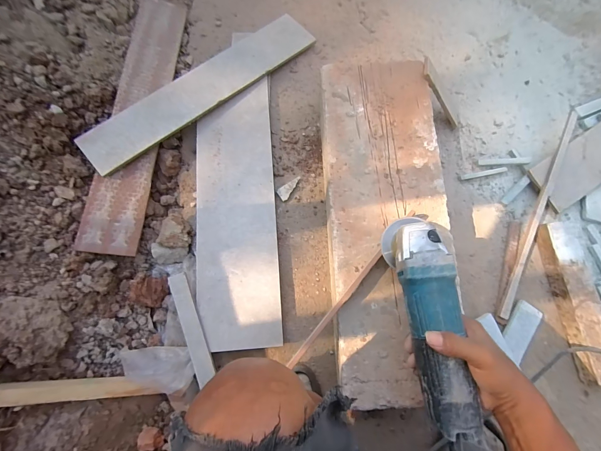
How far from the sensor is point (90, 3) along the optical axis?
0.61 m

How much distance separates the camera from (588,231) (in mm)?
558

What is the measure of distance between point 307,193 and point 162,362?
40.8 centimetres

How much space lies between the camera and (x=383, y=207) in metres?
0.48

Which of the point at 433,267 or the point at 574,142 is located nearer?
the point at 433,267

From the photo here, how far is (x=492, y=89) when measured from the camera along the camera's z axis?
2.126ft

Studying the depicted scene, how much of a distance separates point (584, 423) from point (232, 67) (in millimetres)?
946

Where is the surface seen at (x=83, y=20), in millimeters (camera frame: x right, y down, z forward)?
(-456, -430, 596)

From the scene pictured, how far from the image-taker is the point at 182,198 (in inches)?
23.94

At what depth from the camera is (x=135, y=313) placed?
21.06 inches

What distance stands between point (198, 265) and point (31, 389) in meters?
0.30

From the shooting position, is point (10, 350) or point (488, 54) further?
point (488, 54)

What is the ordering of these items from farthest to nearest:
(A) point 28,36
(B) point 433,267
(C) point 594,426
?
(A) point 28,36
(C) point 594,426
(B) point 433,267

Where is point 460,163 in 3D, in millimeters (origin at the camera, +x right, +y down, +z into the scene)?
(341, -132, 603)

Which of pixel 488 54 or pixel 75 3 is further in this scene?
pixel 488 54

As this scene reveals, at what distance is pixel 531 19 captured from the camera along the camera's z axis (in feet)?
2.28

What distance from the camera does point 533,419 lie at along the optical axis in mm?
285

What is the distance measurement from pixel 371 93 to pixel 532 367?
0.57 m

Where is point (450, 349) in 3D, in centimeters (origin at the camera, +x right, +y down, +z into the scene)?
(16.2, 13.3, 30.5)

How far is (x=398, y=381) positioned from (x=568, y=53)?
0.85 metres

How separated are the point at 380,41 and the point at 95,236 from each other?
748mm

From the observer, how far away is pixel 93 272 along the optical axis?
523 mm

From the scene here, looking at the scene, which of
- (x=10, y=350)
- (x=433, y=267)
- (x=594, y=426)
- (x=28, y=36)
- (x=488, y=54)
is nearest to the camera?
(x=433, y=267)
